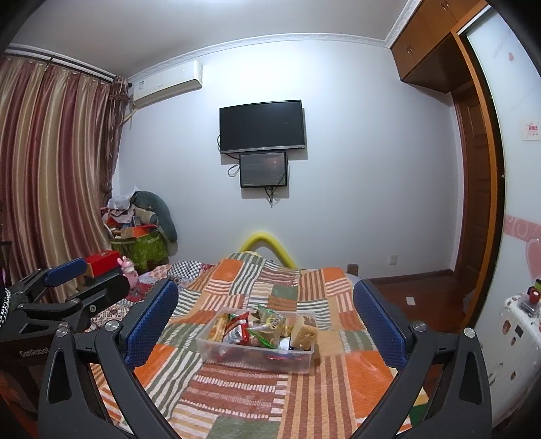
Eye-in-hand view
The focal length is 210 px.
distance from camera to the red packet at (238, 329)? Measure in feet.
Answer:
In camera coordinates, the red packet at (238, 329) has a depth of 1.3 ft.
How far from the camera would you say the surface at (258, 321) is? Measure in feet.
Answer:
Relative to the camera, the surface at (258, 321) sits at a depth of 1.4 ft.
Need depth of the surface at (117, 197) from the camera. Measure in feet.
Answer:
The surface at (117, 197) sits 5.7 ft from the camera.
How far is the surface at (235, 224) from where the picture was taken? Measure in feet.
Answer:
The depth of the surface at (235, 224) is 6.1 ft.
